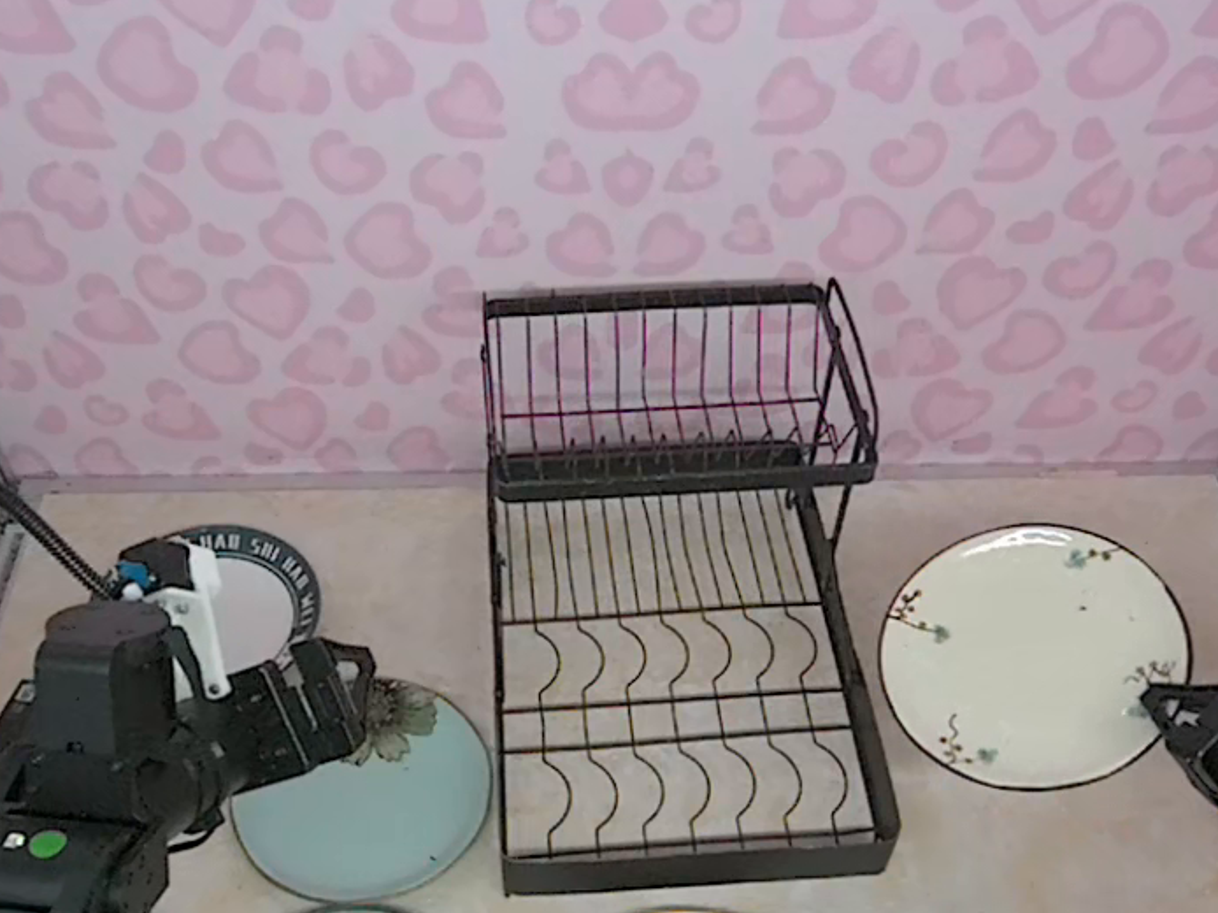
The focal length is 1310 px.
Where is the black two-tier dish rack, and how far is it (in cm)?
(687, 685), 106.3 cm
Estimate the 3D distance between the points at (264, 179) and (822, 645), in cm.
58.1
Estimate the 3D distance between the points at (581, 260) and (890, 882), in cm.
55.2
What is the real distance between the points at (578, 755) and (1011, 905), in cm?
33.9
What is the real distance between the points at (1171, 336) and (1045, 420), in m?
0.127
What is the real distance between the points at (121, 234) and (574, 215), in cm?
36.6
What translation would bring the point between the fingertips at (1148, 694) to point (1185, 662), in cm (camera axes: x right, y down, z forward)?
2.2, -2.1, -0.3
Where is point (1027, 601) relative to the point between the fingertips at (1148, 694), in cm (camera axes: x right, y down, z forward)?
-5.1, -6.0, 7.7
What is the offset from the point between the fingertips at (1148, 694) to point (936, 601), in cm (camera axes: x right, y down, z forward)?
-11.4, -6.0, 8.1
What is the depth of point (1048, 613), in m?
0.922
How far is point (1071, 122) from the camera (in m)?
0.999
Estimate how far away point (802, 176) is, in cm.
103.3
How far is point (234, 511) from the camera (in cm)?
122.3
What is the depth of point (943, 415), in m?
1.215
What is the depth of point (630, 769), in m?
1.020
